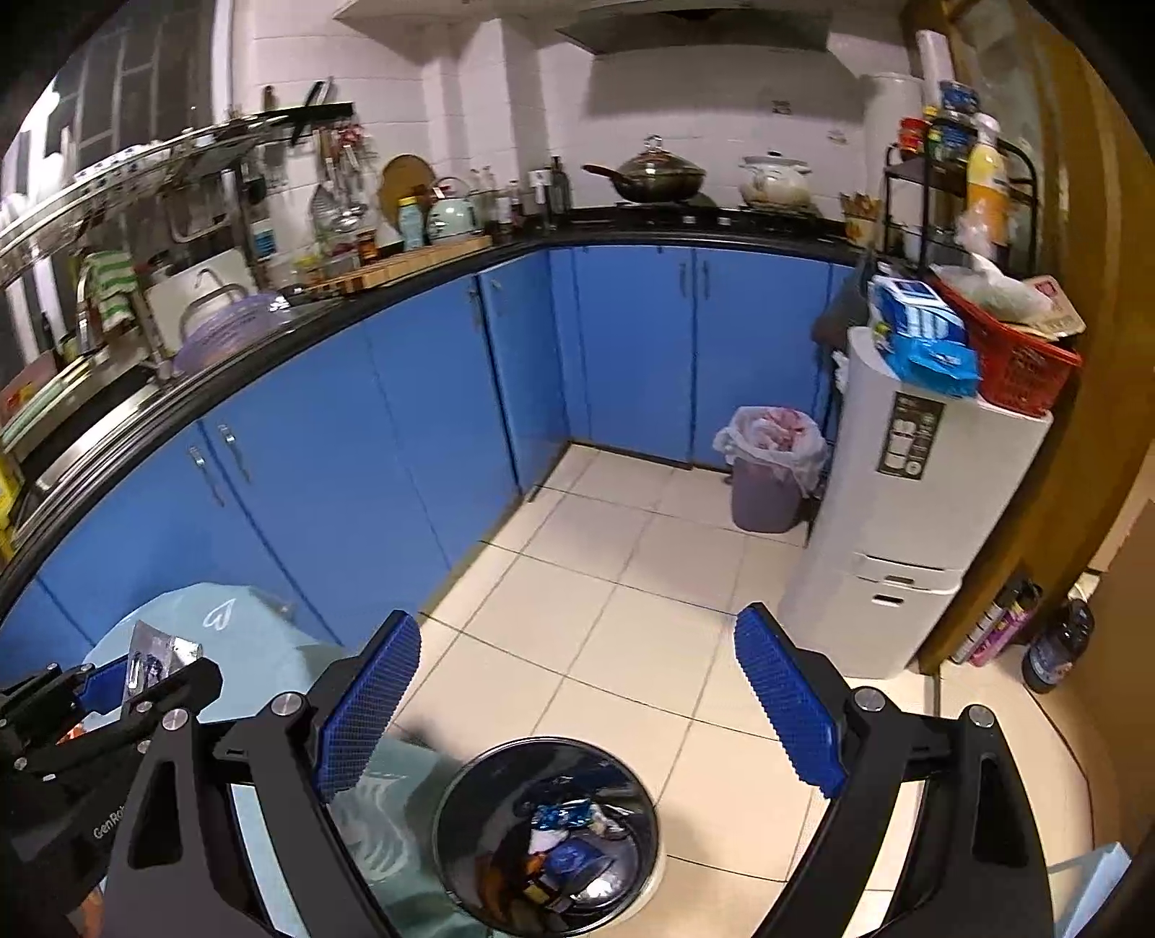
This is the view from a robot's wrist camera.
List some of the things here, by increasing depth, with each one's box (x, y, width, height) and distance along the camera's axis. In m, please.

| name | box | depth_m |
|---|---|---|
| blue wipes package | [869, 276, 110, 121] | 0.402 |
| white refrigerator | [778, 328, 274, 351] | 0.496 |
| purple plastic colander | [173, 292, 119, 82] | 0.614 |
| white cooking pot | [740, 152, 71, 57] | 0.939 |
| green kettle | [427, 177, 52, 67] | 1.184 |

